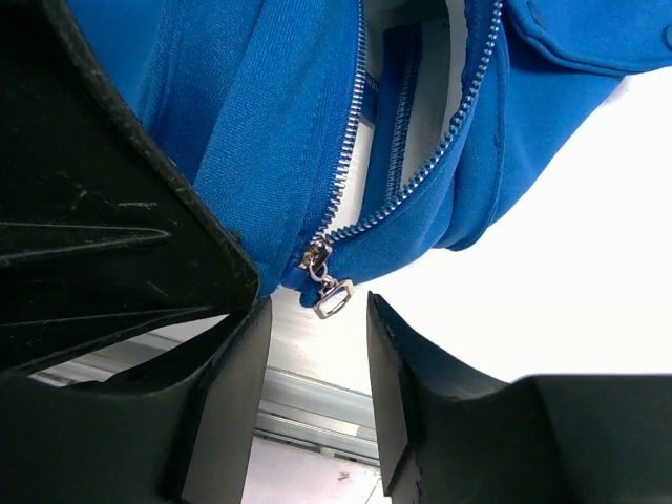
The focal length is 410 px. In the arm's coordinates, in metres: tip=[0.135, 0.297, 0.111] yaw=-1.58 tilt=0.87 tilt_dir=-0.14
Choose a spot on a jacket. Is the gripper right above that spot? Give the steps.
Jacket: pixel (272, 126)
Going straight down, the gripper lands at: (318, 303)
Gap right in the picture: about -0.016 m
Gap up in the picture: about 0.054 m
Picture right, in the arm's axes = (cos(yaw), sin(yaw)) = (cos(-1.58), sin(-1.58)) = (-0.009, -1.000)
Picture up, in the arm's axes = (-sin(yaw), cos(yaw)) = (1.000, -0.009)
Move = gap right * picture right + gap up * picture up = -0.016 * (-0.009, -1.000) + 0.054 * (1.000, -0.009) = (0.054, 0.016) m
Goal = tip + move = (0.135, 0.297) + (0.054, 0.016) = (0.189, 0.313) m
Distance to move = sqrt(0.054^2 + 0.016^2) = 0.056 m
Lined up (within 0.02 m)? 0.056 >= 0.02, so no
